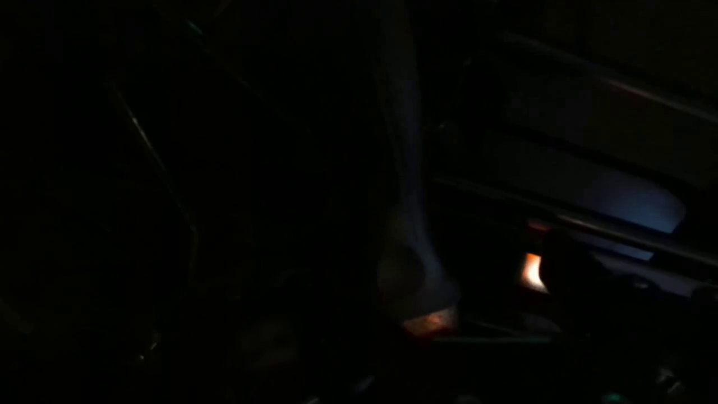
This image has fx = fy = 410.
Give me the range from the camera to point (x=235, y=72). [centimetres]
13.6 centimetres

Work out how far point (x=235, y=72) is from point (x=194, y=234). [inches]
2.8 inches

